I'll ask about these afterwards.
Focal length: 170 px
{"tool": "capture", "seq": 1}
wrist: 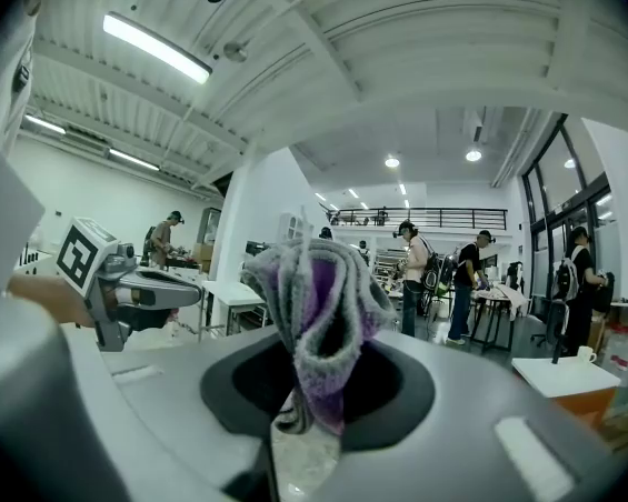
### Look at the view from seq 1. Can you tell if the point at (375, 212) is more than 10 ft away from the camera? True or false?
true

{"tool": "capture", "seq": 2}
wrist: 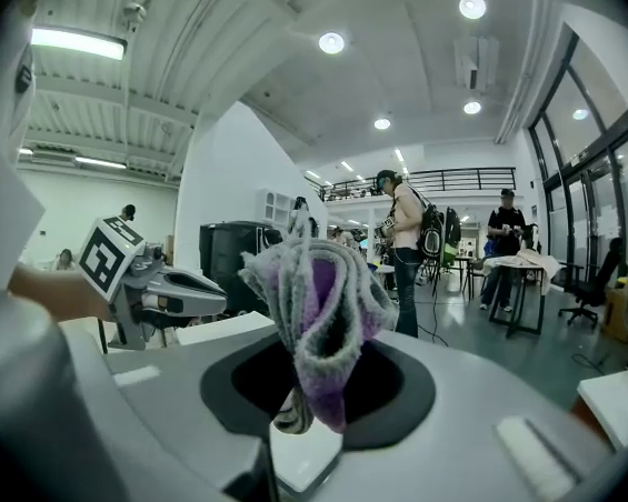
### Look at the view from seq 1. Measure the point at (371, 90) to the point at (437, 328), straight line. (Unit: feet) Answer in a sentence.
Measured in 3D, the distance from the point at (371, 90) to the point at (437, 328) is 12 ft.

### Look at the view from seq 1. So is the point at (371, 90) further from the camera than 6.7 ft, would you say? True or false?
false

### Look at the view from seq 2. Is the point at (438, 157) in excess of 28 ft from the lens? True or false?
false

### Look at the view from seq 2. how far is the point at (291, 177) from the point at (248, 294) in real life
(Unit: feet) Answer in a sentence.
As the crow flies, the point at (248, 294) to the point at (291, 177) is 11 ft.

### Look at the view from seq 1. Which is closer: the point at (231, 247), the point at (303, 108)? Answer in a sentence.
Depth-wise, of the point at (231, 247) and the point at (303, 108), the nearer is the point at (303, 108).

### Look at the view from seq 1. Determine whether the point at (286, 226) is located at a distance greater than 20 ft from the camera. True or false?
false

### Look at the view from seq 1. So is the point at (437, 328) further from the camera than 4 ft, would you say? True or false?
true

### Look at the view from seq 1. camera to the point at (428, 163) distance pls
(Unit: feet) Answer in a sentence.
The photo places the point at (428, 163) at a depth of 19 ft.

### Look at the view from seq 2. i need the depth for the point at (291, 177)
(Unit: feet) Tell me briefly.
The depth of the point at (291, 177) is 13 ft.

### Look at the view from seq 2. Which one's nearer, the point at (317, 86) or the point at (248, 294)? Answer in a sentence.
Weighing the point at (317, 86) against the point at (248, 294) for camera distance, the nearer is the point at (248, 294).

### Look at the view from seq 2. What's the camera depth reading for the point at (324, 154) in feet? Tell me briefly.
The scene depth at the point at (324, 154) is 25 ft.

